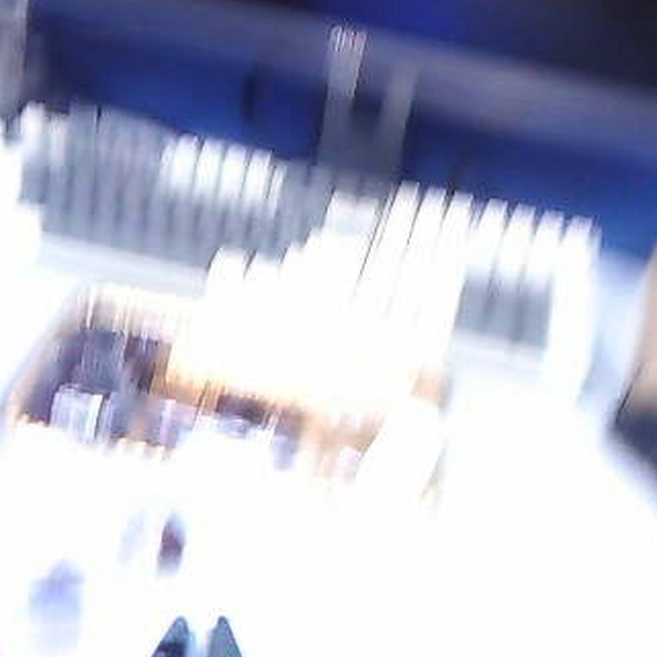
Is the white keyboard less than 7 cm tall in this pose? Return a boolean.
True
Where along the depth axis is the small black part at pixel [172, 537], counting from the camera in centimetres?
46.3 cm.
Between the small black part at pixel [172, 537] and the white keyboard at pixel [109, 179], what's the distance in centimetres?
28.9 cm.
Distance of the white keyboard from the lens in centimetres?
66.3 cm.
